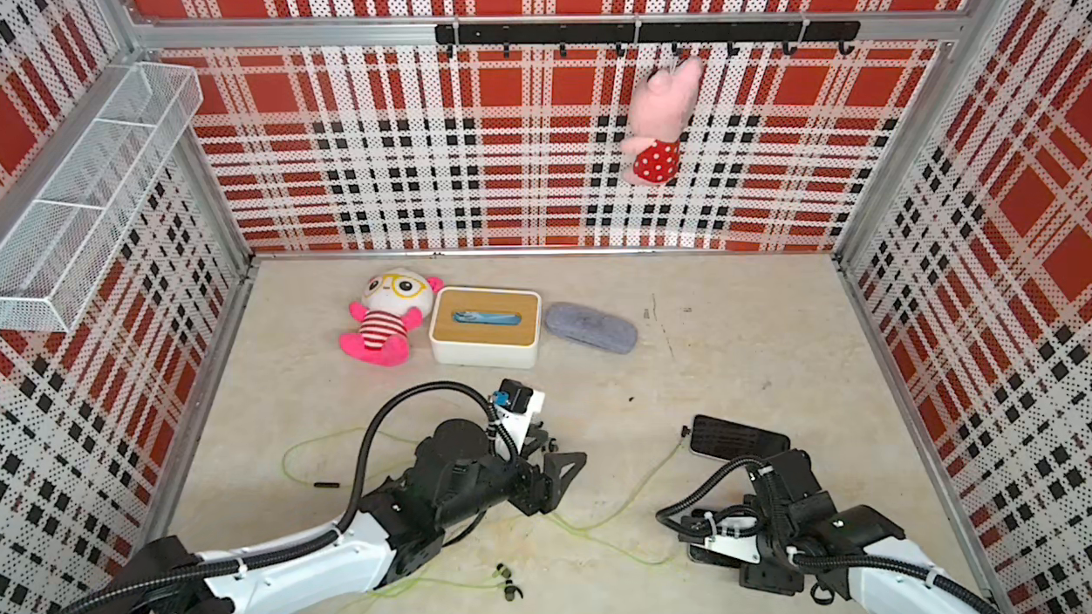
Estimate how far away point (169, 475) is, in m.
1.002
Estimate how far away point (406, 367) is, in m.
1.063
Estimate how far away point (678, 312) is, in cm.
115.2
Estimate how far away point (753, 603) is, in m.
0.831
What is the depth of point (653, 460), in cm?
96.4
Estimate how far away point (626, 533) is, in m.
0.896
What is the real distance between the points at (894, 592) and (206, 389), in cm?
101.8
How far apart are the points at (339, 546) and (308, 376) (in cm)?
55.9
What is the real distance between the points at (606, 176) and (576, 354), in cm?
33.4
